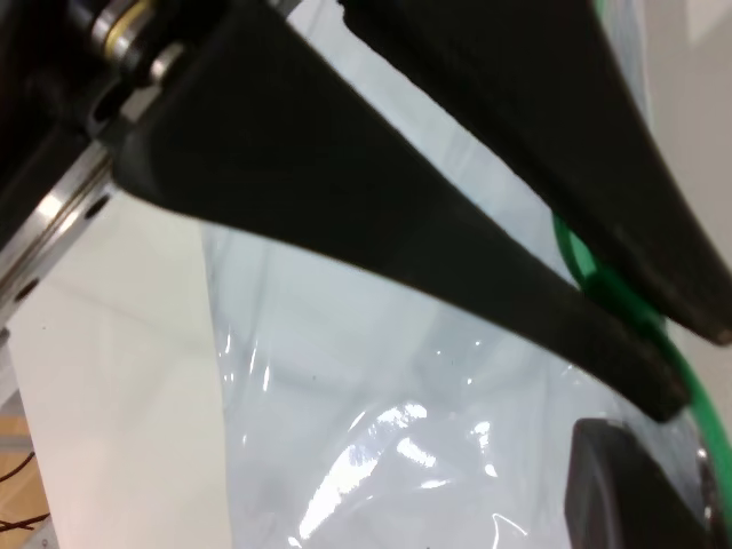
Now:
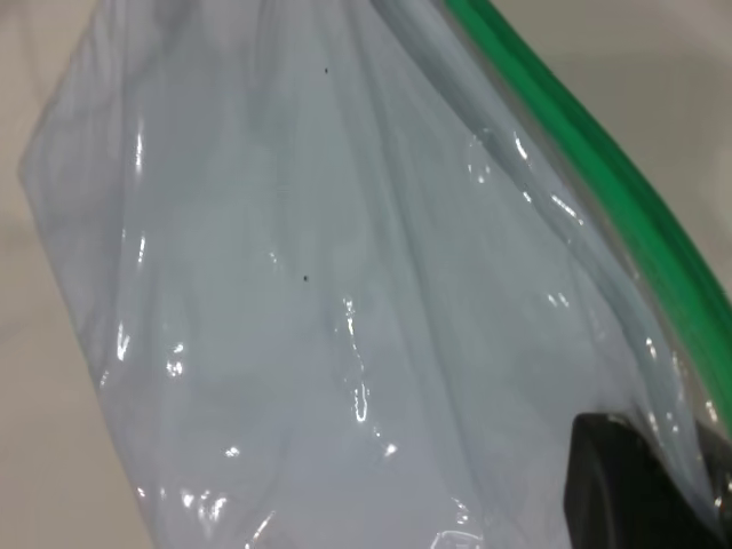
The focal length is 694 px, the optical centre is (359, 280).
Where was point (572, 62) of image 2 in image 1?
out of view
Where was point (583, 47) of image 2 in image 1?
out of view
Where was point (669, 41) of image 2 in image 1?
out of view
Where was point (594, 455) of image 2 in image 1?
on the gripper
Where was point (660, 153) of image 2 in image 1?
out of view
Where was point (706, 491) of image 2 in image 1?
on the gripper
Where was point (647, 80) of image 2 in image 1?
out of view
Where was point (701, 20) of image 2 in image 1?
out of view
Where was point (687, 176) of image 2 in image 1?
out of view
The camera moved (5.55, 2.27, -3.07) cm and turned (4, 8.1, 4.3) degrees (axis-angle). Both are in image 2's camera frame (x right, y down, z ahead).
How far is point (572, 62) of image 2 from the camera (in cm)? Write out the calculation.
Match in image 1: out of view, so can't triangulate
Estimated depth ≈ 22.0 cm
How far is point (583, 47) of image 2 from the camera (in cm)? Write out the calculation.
Match in image 1: out of view, so can't triangulate
Estimated depth ≈ 22.0 cm
